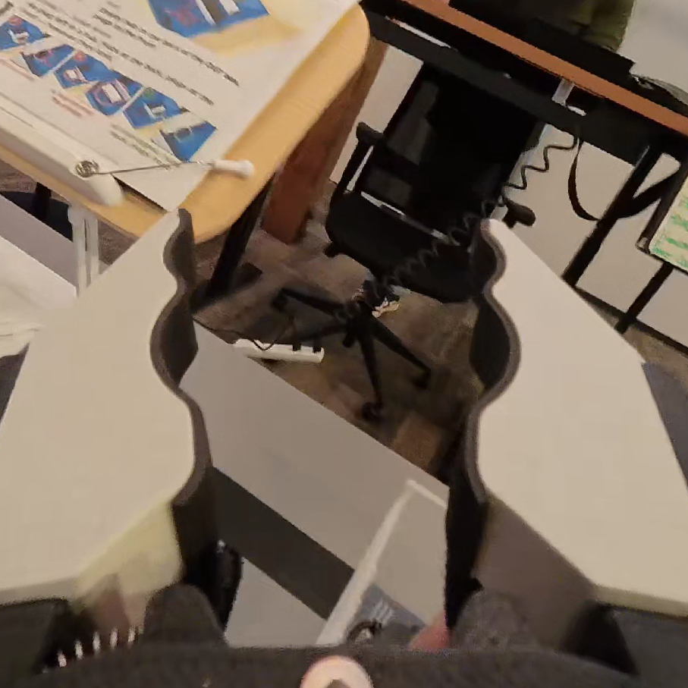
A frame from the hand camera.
Going by depth from the camera, is the surface at (222, 289) the nearer one relative to the surface at (184, 488)?
=> no
Which is closer: the surface at (186, 507), the surface at (466, 143)?
=> the surface at (186, 507)
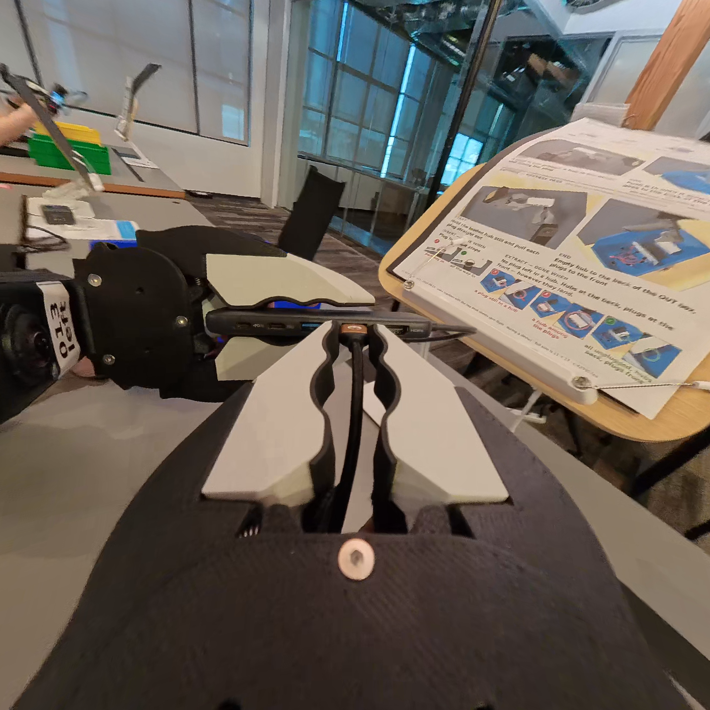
Going by depth from the camera, is the surface at (354, 35) the nearer one relative to the surface at (673, 299)?
=> no
Which is closer: the surface at (620, 88), the surface at (619, 220)?
=> the surface at (619, 220)
